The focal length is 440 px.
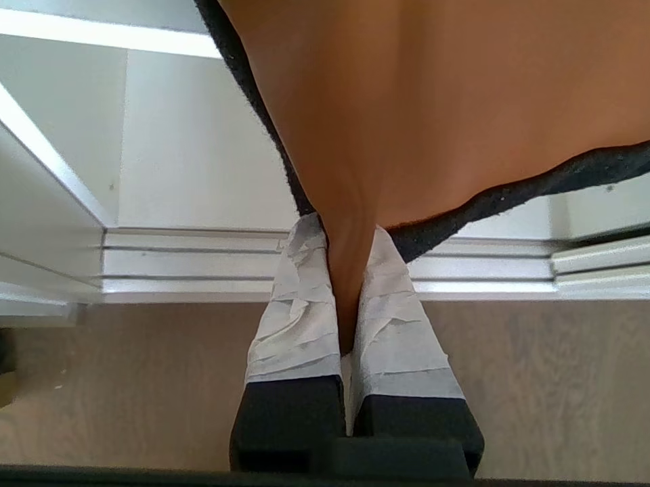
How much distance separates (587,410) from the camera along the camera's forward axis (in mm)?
916

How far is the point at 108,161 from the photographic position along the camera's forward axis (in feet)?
1.771

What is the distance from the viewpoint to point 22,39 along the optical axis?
0.856 ft

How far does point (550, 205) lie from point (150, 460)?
31.52 inches

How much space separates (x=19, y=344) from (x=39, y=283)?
34.5 cm

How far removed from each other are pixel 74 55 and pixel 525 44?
38.8 cm

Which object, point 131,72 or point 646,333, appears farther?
point 646,333

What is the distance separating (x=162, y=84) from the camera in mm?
658

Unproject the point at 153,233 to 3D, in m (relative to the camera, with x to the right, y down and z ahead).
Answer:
(-0.250, -0.014, 0.622)

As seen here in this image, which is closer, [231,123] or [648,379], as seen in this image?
[231,123]

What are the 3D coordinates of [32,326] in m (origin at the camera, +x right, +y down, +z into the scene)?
(-0.433, 0.123, 0.615)

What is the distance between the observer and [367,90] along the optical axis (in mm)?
124

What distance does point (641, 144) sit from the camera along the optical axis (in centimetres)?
19.8

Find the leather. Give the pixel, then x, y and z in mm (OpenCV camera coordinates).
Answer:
(435, 102), at (34, -44, 140)

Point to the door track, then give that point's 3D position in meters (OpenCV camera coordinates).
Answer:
(198,264), at (-0.188, 0.031, 0.638)

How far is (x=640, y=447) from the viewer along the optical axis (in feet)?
3.084

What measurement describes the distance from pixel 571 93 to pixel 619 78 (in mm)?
21

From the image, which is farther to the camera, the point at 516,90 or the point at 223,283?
the point at 223,283

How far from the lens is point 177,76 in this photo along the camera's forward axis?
66.8 cm
